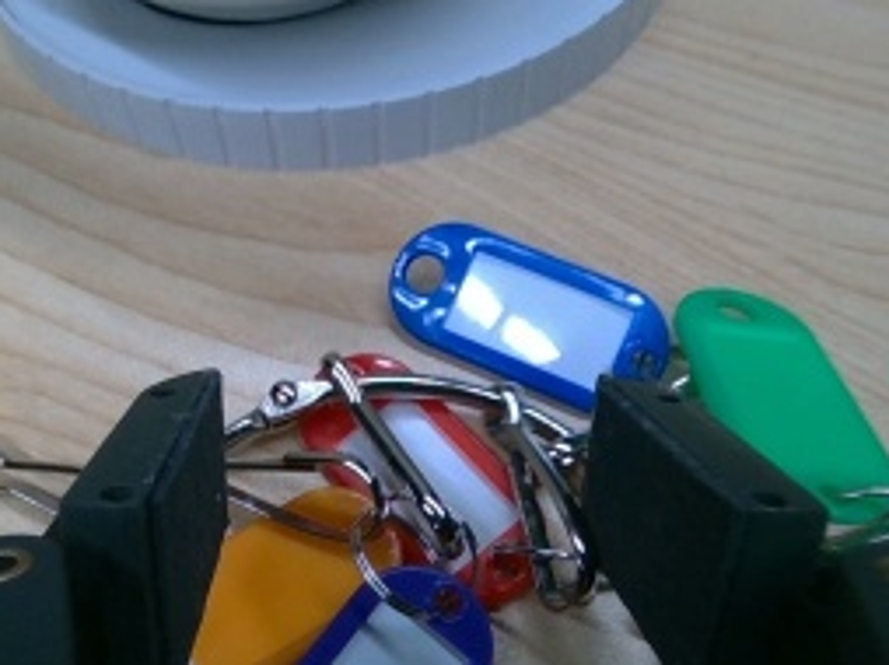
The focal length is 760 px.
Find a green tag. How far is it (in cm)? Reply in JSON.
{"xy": [771, 390], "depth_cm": 10.8}
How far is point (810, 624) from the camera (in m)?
0.067
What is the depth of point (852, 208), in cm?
14.2
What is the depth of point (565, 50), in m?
0.148
